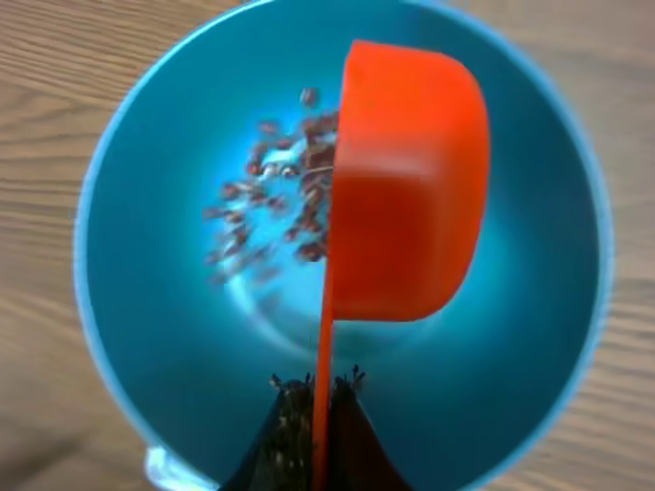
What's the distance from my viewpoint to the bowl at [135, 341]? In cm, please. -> Relative to the camera, the bowl at [135, 341] sits at a depth of 15.8 centimetres.
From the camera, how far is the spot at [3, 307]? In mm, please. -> The spot at [3, 307] lies at roughly 267 millimetres from the camera.
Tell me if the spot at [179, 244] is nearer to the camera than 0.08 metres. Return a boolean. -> false
